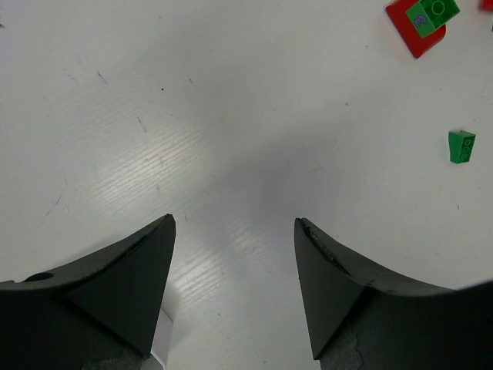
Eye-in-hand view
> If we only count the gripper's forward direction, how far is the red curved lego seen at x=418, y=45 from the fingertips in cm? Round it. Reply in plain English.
The remaining forward travel before the fingers are even with the red curved lego seen at x=418, y=45 is 23 cm.
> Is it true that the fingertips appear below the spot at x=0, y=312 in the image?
No.
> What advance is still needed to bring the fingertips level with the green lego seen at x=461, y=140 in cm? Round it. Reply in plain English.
Projected onto the approach axis, the distance from the fingertips to the green lego seen at x=461, y=140 comes to 16 cm.
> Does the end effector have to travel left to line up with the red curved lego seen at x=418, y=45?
no
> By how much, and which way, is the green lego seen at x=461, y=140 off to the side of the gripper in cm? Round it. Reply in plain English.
The off-center distance of the green lego seen at x=461, y=140 from the gripper centerline is 24 cm to the right.
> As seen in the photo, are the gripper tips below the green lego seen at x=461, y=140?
Yes.
